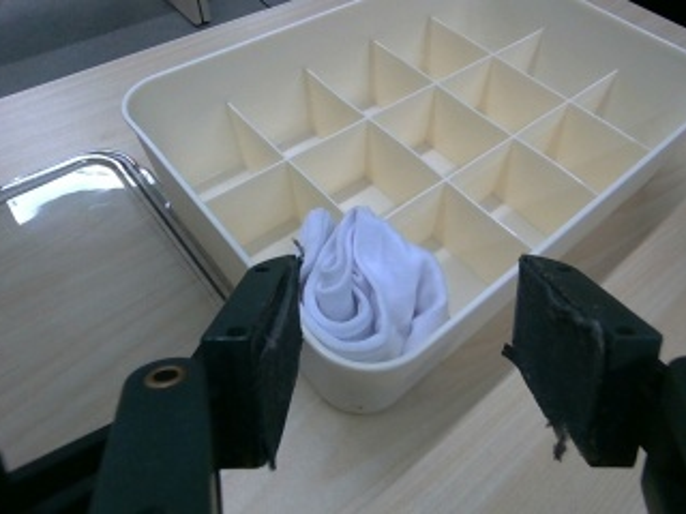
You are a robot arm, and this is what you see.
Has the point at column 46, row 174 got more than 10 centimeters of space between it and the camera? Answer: yes
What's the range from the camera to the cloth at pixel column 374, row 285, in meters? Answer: 0.179 meters
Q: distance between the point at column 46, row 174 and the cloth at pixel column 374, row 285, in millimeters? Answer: 248 millimeters
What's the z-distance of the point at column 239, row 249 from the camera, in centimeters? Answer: 18.2 centimeters
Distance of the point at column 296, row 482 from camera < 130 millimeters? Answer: no
